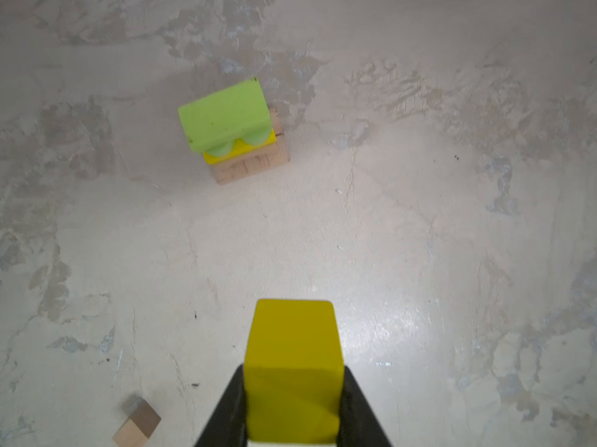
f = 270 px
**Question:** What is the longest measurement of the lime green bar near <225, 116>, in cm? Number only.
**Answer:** 5.9

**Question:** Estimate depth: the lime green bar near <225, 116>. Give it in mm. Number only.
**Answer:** 185

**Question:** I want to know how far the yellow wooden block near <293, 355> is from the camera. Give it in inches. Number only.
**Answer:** 3.1

